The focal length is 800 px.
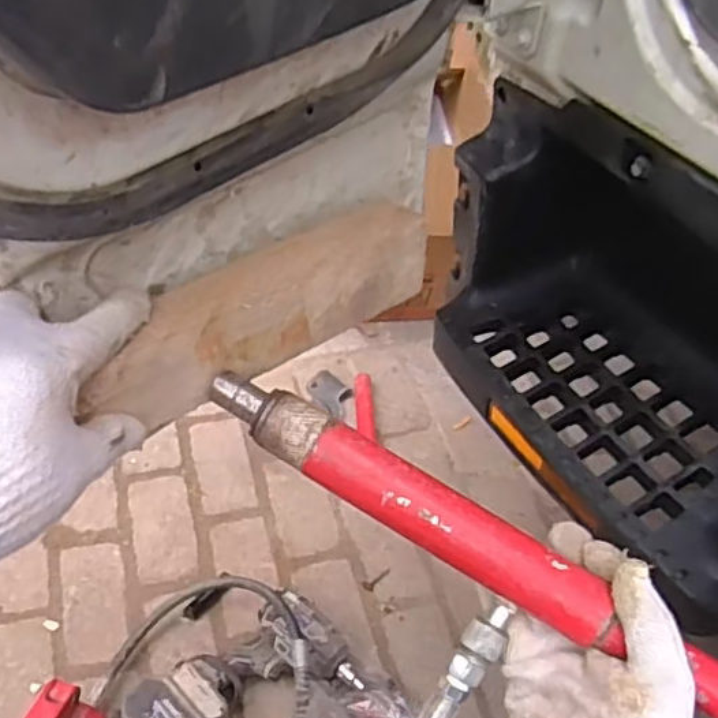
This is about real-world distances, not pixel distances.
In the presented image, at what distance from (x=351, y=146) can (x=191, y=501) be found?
2.349ft

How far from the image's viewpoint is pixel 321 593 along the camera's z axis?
1050mm

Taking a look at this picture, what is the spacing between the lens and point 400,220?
0.561 meters

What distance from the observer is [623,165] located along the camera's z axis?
0.634 meters

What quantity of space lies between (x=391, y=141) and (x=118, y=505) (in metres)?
0.749

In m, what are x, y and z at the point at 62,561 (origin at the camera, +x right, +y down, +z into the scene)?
(-0.408, 0.282, 1.064)

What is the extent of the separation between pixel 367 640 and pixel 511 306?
1.597 feet

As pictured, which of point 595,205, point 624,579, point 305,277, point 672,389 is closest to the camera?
point 624,579

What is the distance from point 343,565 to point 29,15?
90.0cm

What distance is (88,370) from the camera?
0.392 meters

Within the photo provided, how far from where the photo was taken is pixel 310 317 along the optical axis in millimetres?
522

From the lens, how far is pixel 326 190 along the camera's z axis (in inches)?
22.57

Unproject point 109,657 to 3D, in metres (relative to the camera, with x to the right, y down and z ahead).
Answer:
(-0.317, 0.381, 0.967)

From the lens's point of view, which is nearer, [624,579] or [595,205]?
[624,579]

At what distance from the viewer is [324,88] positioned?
48.3 centimetres

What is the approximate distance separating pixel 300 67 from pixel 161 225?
11.8cm

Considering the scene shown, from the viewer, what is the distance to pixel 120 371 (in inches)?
16.73

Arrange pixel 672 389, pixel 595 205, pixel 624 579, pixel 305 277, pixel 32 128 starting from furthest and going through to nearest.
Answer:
1. pixel 595 205
2. pixel 672 389
3. pixel 305 277
4. pixel 624 579
5. pixel 32 128

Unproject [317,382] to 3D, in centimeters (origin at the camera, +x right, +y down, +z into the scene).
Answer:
(-7.0, 4.7, 132.5)

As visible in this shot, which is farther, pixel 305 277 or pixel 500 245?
pixel 500 245

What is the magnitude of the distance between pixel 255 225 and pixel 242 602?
0.647 metres

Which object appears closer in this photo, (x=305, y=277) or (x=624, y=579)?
(x=624, y=579)

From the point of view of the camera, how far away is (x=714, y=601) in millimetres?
544
